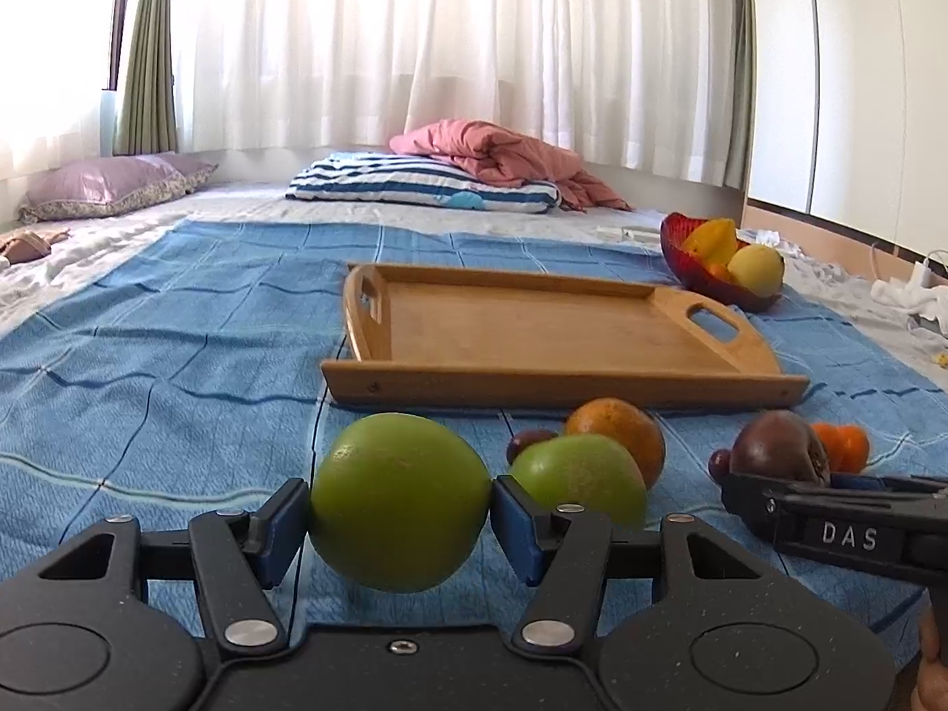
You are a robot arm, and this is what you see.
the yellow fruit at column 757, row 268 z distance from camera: 55.8 centimetres
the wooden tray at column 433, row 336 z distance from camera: 39.5 centimetres
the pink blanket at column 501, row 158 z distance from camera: 121.5 centimetres
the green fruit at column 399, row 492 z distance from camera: 12.9 centimetres
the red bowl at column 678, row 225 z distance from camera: 68.3 centimetres
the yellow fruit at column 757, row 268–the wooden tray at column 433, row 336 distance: 49.9 centimetres
